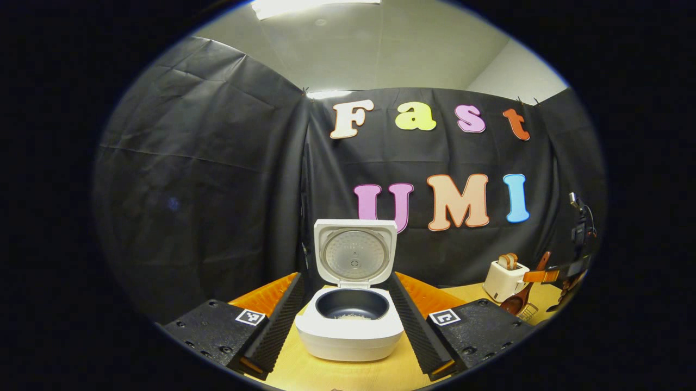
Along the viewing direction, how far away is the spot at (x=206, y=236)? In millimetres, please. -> About 412mm.
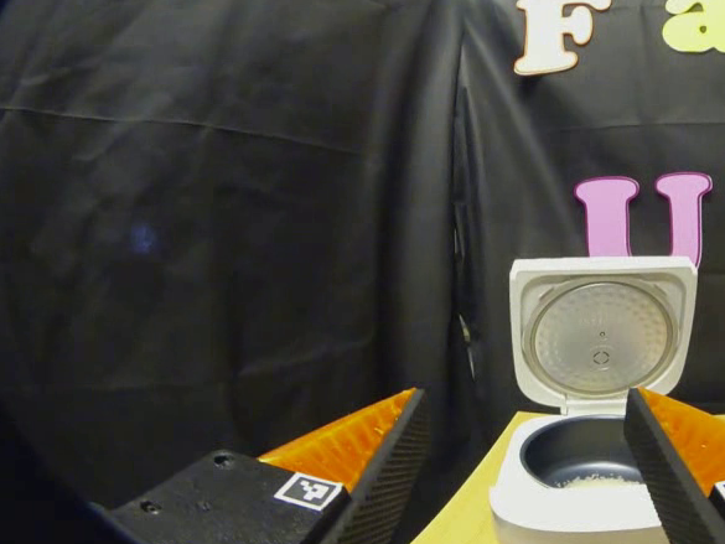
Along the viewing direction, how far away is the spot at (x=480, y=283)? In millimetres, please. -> About 930mm.
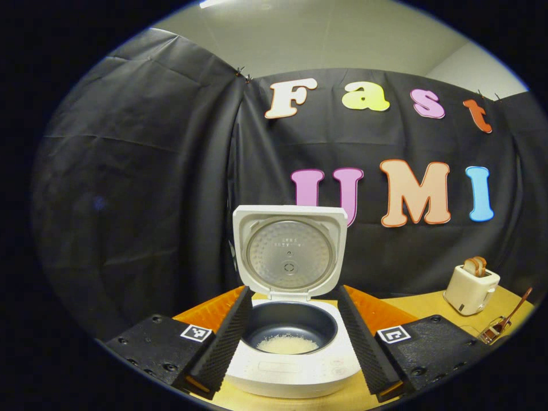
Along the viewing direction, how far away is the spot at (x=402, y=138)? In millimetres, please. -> About 566mm.
